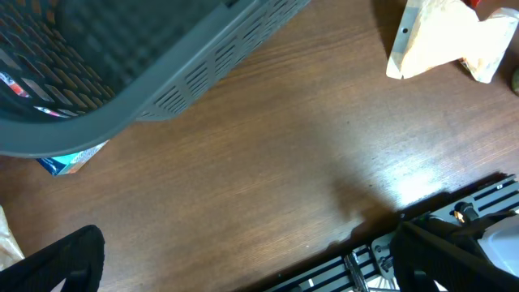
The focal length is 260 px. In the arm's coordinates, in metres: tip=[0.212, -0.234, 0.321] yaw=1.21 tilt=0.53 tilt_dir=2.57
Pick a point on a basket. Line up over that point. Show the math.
Basket: pixel (112, 63)
Going straight down, the gripper lands at: (234, 178)
Gap right in the image ≈ -0.183 m
Gap up in the image ≈ 0.169 m
Image right, in the arm's axes = (cos(yaw), sin(yaw)) = (cos(1.21), sin(1.21)) = (0.353, 0.936)
Image up, in the arm's axes = (-sin(yaw), cos(yaw)) = (-0.936, 0.353)
Move = gap right × image right + gap up × image up = -0.183 × (0.353, 0.936) + 0.169 × (-0.936, 0.353) = (-0.223, -0.112) m
Goal = tip + move = (0.212, -0.234) + (-0.223, -0.112) = (-0.011, -0.346) m
Length of the move = √((-0.223)² + (-0.112)²) = 0.250 m
Lined up already (within 0.02 m)? 0.250 ≥ 0.02, so no
